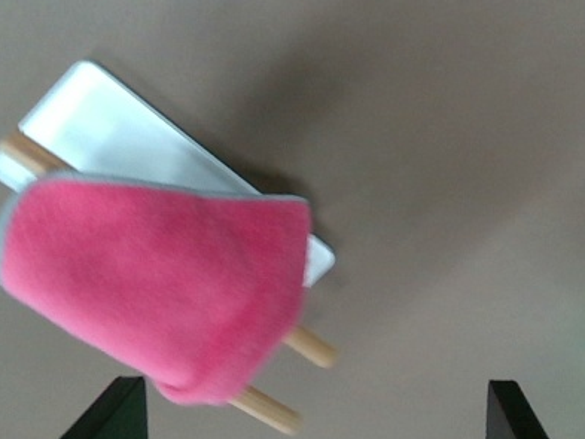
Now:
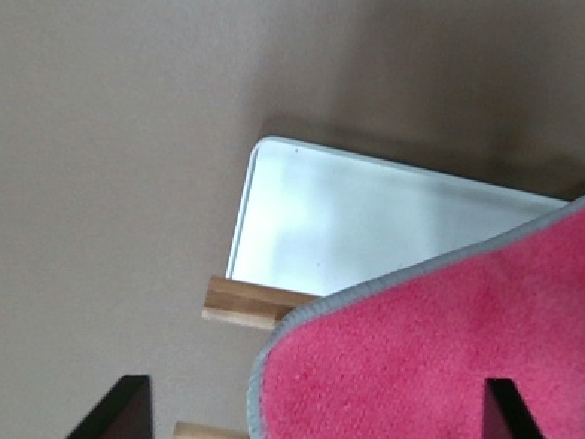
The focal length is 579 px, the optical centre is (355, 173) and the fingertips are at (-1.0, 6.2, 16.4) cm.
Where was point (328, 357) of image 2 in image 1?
[68, 206]
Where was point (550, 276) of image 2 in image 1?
[224, 225]
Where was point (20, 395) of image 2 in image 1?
out of view
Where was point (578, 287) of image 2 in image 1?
[237, 238]
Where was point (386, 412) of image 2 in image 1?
[88, 252]
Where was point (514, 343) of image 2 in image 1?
[183, 247]
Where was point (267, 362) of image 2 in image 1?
[29, 191]
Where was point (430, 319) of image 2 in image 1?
[142, 213]
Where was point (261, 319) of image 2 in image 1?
[37, 165]
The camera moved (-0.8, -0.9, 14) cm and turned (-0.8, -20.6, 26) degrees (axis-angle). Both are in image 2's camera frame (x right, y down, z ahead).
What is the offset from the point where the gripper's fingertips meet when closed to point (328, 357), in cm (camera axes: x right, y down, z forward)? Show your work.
In image 1: (68, 206)
Lens distortion: small
Corrected for the turn = (68, 206) rotated by (0.8, 20.6, -26) degrees = (327, 262)
Parallax in y = 262 - 357 = -95 px
Pixels from centre = 262 - 173 = 89 px
Depth = (focal length × move down - pixels from centre × move ahead) / parallax = (579 × (-0.9) - 89 × 14) / (-95) = (-521.1 - 1246) / (-95) = -1767.1 / (-95) = 18.6 cm
Right of the camera = (x - centre x) × depth / focal length = (328 - 355) × 18.6 / 579 = -0.9 cm
Down from the camera = (y - centre y) × depth / focal length = (357 - 173) × 18.6 / 579 = 5.9 cm
Offset = (right, down, depth) - fingertips = (-0.9, 5.9, 18.6) - (-1.0, 6.2, 16.4) = (0.1, -0.3, 2.2) cm
If I closed now, would that point be between the fingertips? no
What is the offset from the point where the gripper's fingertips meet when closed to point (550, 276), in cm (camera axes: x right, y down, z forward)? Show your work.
In image 1: (224, 225)
Lens distortion: small
Corrected for the turn = (224, 225) rotated by (0.8, 20.6, -26) degrees = (462, 222)
Parallax in x = 462 - 550 = -88 px
Pixels from centre = 462 - 355 = 107 px
Depth = (focal length × move right - pixels from centre × move ahead) / parallax = (579 × (-0.8) - 107 × 14) / (-88) = (-463.2 - 1498) / (-88) = -1961.2 / (-88) = 22.3 cm
Right of the camera = (x - centre x) × depth / focal length = (550 - 355) × 22.3 / 579 = 7.5 cm
Down from the camera = (y - centre y) × depth / focal length = (276 - 173) × 22.3 / 579 = 4.0 cm
Offset = (right, down, depth) - fingertips = (7.5, 4.0, 22.3) - (-1.0, 6.2, 16.4) = (8.5, -2.2, 5.9) cm
If I closed now, would that point be between the fingertips? no
